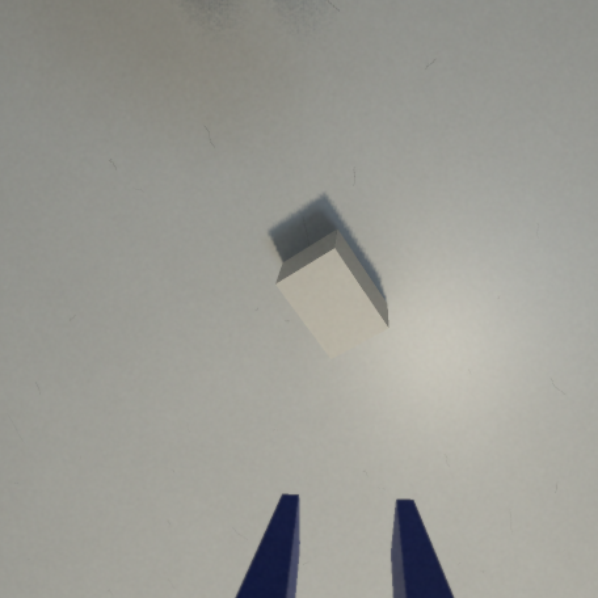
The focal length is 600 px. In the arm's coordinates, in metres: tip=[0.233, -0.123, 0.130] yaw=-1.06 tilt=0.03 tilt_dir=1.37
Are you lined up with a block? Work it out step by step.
Block: at (333, 295)
Spot straight below the gripper: (356, 294)
Gap right in the picture ≈ -0.009 m
Gap up in the picture ≈ -0.001 m
Picture right, in the arm's axes = (cos(yaw), sin(yaw)) = (cos(-1.06), sin(-1.06)) = (0.489, -0.872)
Picture up, in the arm's axes = (-sin(yaw), cos(yaw)) = (0.872, 0.489)
Move = gap right × picture right + gap up × picture up = -0.009 × (0.489, -0.872) + (-0.001) × (0.872, 0.489) = (-0.005, 0.007) m
New position = tip + move = (0.233, -0.123) + (-0.005, 0.007) = (0.228, -0.116) m
Length of the move = √((-0.005)² + 0.007²) = 0.009 m
Lined up (within 0.02 m)? 0.009 < 0.02, so yes
